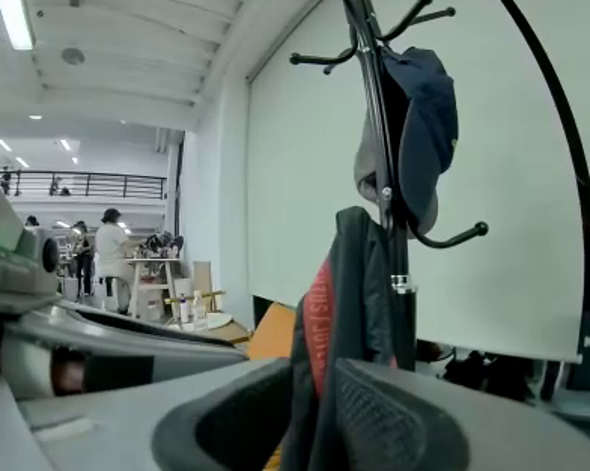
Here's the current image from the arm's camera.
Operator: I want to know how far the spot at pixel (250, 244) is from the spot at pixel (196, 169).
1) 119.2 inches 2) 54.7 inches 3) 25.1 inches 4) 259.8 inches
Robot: 2) 54.7 inches
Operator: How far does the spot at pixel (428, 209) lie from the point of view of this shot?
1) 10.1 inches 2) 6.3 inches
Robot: 1) 10.1 inches
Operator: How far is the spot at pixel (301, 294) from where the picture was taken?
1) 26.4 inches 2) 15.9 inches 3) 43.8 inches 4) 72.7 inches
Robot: 3) 43.8 inches
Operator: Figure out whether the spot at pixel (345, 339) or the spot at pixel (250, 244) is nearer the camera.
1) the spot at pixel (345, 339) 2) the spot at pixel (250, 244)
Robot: 1) the spot at pixel (345, 339)
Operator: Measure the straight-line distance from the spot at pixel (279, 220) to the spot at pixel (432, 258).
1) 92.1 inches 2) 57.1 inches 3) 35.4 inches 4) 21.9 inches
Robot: 3) 35.4 inches
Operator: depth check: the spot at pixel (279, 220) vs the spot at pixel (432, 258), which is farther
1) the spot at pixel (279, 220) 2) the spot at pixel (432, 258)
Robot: 1) the spot at pixel (279, 220)
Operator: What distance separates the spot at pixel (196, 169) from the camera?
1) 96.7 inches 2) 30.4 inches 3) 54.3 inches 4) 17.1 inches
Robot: 1) 96.7 inches
